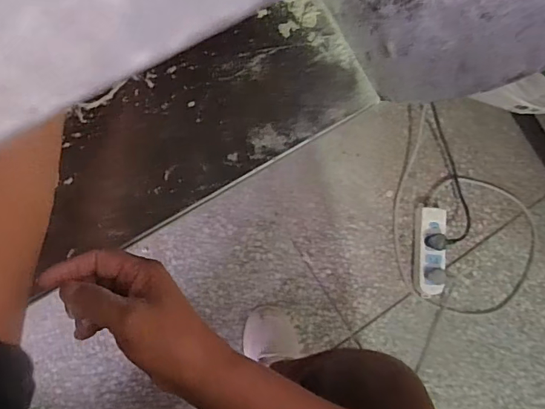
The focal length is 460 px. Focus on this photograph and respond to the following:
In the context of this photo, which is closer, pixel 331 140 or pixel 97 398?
pixel 97 398

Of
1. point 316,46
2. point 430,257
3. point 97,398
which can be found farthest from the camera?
point 430,257

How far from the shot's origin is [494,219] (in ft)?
3.205

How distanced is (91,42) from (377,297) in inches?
27.64

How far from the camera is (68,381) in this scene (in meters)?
0.799

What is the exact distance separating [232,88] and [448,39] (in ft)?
0.635

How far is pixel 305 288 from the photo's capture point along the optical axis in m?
0.889

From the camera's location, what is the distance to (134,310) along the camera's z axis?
0.992 feet

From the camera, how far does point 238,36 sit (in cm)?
44.9

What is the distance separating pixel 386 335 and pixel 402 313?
54 millimetres

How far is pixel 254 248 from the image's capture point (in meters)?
0.879

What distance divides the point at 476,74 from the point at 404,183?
61.6 centimetres

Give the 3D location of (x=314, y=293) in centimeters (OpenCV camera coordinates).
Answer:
(8.0, 17.2, 89.3)

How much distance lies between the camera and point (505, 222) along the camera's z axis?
3.232 feet

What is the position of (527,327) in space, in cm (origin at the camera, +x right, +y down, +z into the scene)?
(52.2, 25.4, 98.6)

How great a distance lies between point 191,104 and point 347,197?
0.549 metres

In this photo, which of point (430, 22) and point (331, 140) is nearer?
point (430, 22)

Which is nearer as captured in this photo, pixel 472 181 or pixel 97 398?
pixel 97 398

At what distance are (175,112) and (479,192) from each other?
74.4cm

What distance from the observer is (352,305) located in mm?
904

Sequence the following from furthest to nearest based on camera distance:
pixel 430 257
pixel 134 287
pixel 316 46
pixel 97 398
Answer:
pixel 430 257 → pixel 97 398 → pixel 316 46 → pixel 134 287

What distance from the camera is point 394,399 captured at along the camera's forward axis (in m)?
0.442

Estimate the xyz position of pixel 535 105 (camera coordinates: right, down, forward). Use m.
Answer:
(0.411, -0.155, 0.758)
